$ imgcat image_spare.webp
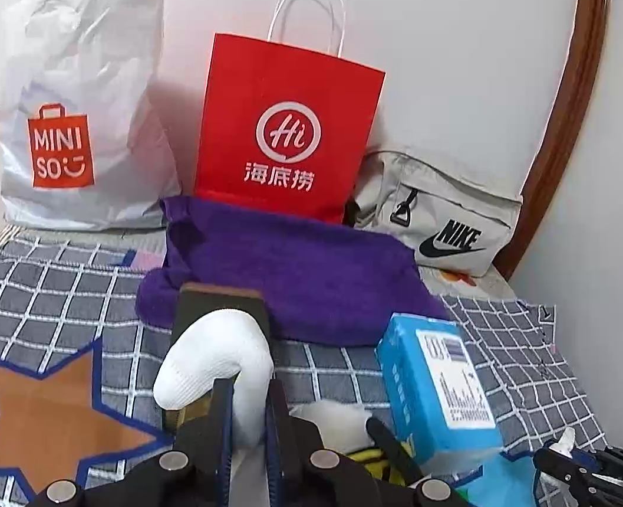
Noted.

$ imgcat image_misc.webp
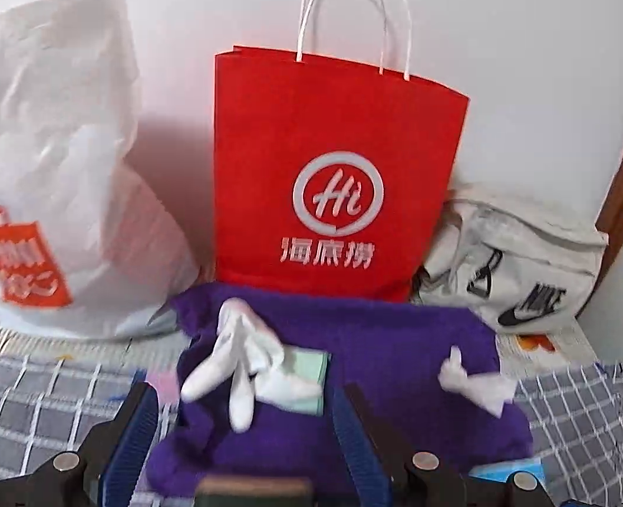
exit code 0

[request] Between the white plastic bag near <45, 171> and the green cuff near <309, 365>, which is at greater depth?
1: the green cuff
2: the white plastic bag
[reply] 1
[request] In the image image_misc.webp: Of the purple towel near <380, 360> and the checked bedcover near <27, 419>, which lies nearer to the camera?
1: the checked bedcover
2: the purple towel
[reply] 1
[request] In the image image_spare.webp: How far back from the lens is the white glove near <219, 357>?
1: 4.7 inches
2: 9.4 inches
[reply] 1
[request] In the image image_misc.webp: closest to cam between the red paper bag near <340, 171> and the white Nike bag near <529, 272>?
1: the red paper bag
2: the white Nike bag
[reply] 1
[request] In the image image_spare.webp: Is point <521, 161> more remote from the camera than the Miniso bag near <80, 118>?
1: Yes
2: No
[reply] 1
